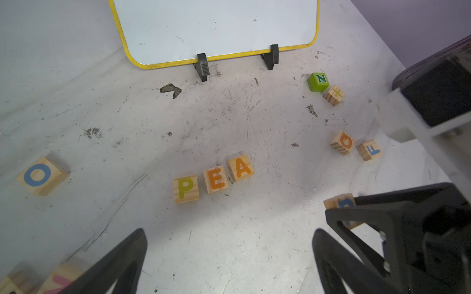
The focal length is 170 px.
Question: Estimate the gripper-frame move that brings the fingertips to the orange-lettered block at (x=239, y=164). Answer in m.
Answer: Right 0.011 meters / down 0.041 meters / forward 0.135 meters.

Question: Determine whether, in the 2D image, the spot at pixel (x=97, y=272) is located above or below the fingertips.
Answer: Below.

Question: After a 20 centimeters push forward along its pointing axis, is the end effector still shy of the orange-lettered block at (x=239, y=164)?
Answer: No.

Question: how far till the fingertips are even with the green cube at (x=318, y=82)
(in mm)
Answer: 271 millimeters.

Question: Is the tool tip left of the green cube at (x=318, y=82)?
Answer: Yes.

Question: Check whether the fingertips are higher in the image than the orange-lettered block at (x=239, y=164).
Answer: No.

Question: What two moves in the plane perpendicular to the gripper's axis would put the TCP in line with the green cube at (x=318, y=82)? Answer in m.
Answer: Right 0.166 meters / up 0.046 meters.

